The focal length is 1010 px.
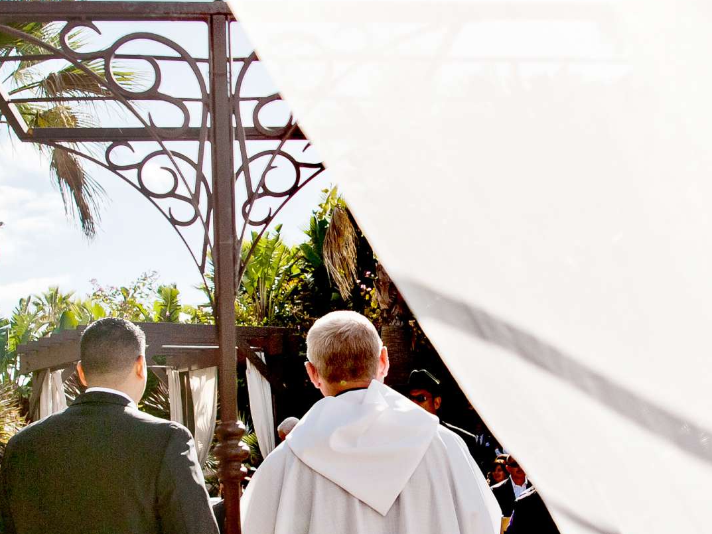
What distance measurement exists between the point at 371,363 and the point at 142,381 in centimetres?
80

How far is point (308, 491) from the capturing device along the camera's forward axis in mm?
3338

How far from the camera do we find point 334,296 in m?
17.8

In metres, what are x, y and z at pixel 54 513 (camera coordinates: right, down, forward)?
(-0.94, 0.77, 3.05)

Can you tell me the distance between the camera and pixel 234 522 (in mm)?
3000

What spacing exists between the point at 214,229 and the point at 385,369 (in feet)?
2.61

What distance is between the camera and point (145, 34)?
3717 mm

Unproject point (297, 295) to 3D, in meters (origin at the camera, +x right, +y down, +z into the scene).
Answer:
(-1.10, 0.55, 18.77)

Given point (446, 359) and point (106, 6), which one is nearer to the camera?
point (446, 359)

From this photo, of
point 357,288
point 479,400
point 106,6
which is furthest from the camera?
point 357,288

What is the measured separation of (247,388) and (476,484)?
12.9 meters

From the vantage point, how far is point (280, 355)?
16.0 meters

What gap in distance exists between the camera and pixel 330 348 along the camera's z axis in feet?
11.3

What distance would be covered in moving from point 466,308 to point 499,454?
11.3m

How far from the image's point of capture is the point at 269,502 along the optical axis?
131 inches

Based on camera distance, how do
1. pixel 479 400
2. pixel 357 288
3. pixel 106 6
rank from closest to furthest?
pixel 479 400 → pixel 106 6 → pixel 357 288

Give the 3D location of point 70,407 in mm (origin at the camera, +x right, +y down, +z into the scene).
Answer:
(-950, 467, 3282)

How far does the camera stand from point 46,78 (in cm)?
1263

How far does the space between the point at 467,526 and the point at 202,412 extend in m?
13.3

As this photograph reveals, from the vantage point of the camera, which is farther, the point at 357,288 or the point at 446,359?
the point at 357,288

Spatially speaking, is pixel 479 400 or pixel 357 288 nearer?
pixel 479 400

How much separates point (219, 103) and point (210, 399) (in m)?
13.5

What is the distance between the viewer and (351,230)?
14635mm
